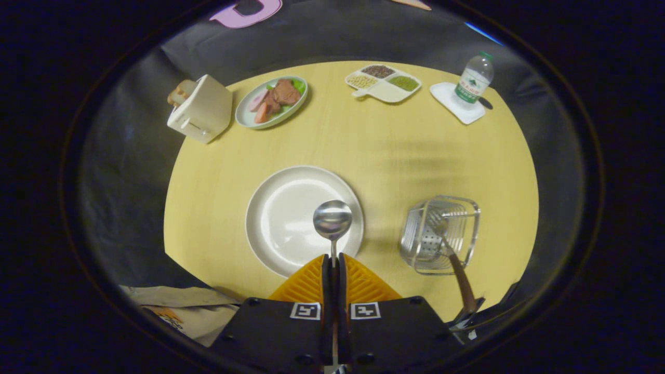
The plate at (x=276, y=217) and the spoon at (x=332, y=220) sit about 0.178 m from each other.
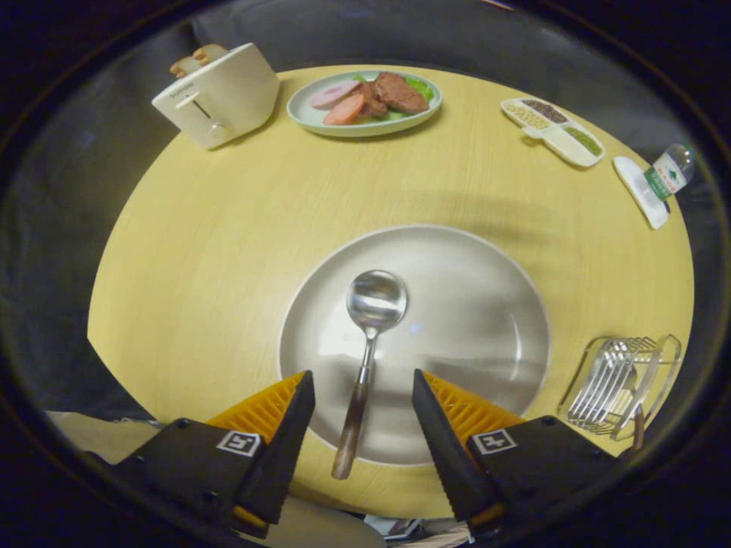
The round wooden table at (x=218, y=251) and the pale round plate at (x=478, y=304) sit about 0.262 m from each other.
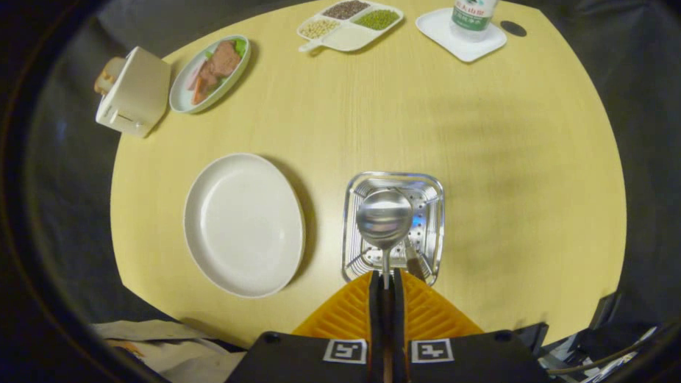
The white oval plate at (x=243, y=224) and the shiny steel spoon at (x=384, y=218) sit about 0.238 m from each other.
